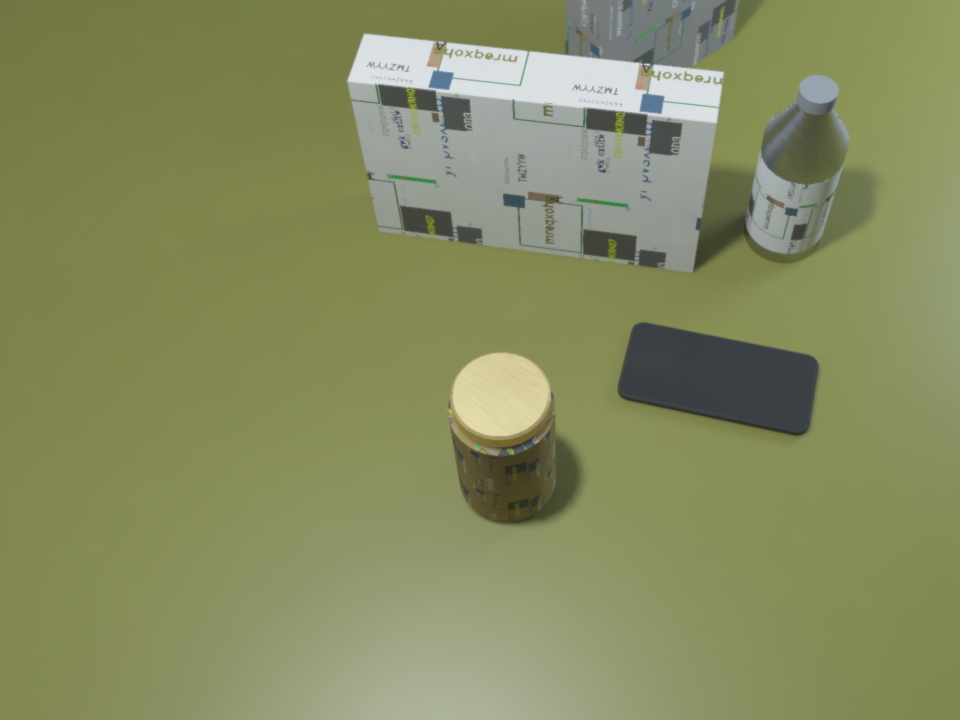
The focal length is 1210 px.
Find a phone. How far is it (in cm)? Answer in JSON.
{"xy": [719, 378], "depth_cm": 101.8}
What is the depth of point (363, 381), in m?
1.046
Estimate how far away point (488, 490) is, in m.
0.919
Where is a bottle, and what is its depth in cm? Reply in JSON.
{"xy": [797, 174], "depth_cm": 98.2}
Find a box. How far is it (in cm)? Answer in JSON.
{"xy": [536, 149], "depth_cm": 98.5}
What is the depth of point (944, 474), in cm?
97.0
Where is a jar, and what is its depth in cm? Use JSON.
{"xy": [503, 436], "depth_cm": 85.0}
